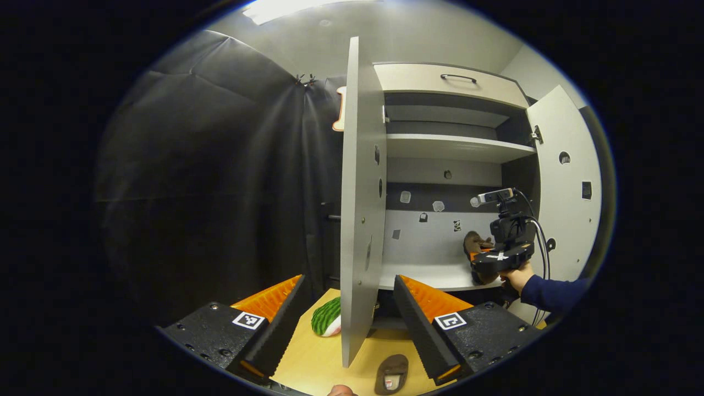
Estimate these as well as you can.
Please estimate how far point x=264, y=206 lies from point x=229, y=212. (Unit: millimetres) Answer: 175mm
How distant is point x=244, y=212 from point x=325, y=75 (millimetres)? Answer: 950mm
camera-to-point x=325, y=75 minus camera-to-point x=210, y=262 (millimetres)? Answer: 363mm
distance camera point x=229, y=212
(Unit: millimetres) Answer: 520mm
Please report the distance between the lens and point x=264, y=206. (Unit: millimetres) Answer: 678mm
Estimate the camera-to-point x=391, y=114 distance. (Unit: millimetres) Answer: 557mm
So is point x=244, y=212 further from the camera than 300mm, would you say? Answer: yes
